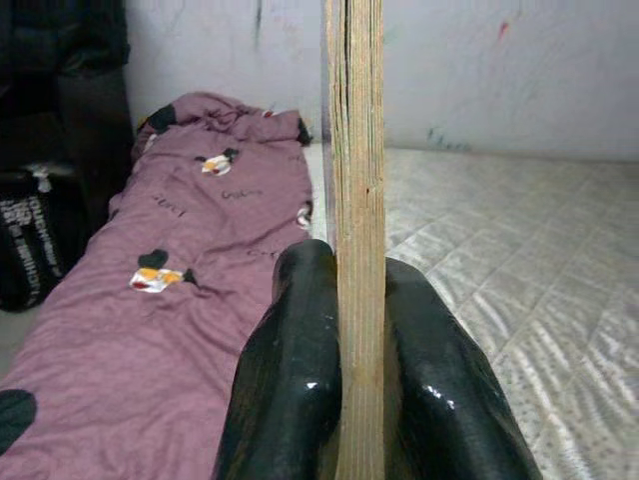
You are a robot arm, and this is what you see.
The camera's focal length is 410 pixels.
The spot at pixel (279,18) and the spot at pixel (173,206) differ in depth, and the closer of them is the spot at pixel (173,206).
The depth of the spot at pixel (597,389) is 0.603 metres.
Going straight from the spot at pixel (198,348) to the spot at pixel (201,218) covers 0.352 metres.
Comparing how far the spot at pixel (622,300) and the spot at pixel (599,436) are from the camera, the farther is the spot at pixel (622,300).
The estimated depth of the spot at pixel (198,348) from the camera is 0.581 metres.
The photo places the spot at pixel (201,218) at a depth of 0.861 metres.
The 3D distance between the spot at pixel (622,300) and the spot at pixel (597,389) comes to 0.275 metres.
